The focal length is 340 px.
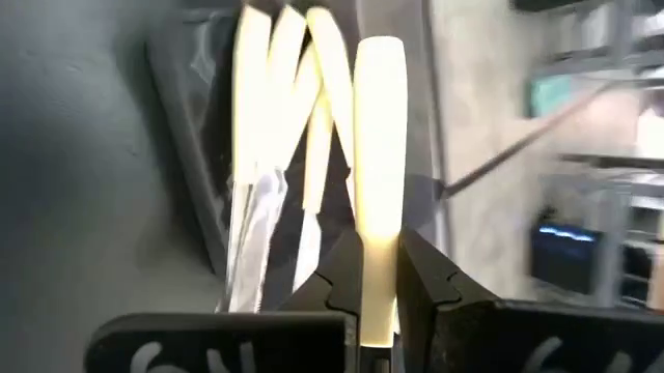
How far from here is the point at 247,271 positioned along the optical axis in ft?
0.523

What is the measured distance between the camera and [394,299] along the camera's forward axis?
94mm

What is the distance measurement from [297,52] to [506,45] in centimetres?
236.3

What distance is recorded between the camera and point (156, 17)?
0.181 meters

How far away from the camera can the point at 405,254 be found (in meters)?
0.087

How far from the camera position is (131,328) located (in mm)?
35

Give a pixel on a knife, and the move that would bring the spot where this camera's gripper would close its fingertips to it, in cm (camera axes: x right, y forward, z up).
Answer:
(379,155), offset (0.1, -1.4, 2.8)

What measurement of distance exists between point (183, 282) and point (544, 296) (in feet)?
11.157

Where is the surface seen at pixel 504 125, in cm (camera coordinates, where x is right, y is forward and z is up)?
(111.7, 223.3, 41.5)

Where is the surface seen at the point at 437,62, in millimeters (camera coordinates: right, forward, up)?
(502, 1683, 630)

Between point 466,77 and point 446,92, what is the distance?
0.216m

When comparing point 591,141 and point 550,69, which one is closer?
point 550,69

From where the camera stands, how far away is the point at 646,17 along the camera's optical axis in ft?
6.566

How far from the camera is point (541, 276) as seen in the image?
2738mm

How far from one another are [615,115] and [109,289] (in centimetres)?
439.9

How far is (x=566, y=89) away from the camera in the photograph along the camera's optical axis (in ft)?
8.941

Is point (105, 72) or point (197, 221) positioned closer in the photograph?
point (105, 72)

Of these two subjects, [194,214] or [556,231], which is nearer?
[194,214]
